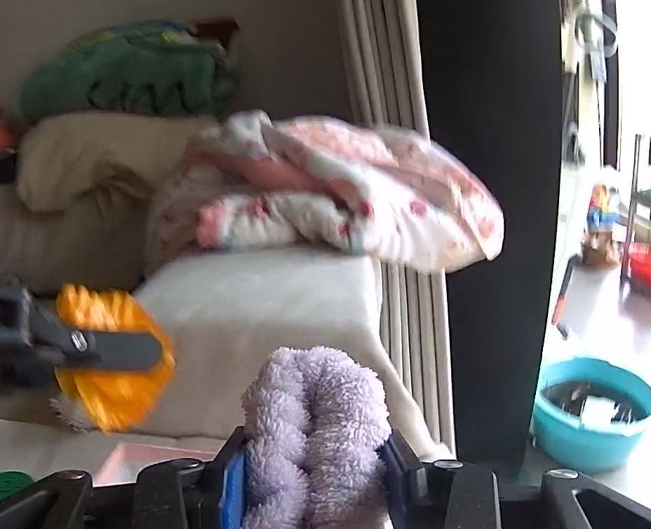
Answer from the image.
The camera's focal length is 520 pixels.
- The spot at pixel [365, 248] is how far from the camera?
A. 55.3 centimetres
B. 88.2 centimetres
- A.
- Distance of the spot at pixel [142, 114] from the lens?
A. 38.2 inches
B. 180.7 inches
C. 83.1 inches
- A.
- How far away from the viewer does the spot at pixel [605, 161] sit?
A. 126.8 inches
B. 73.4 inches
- A.
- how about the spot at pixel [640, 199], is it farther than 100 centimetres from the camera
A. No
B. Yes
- B.
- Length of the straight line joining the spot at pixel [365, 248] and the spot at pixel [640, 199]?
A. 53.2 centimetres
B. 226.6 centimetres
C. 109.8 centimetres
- B.
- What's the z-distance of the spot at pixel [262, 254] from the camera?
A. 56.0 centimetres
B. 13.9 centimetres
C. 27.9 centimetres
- A.
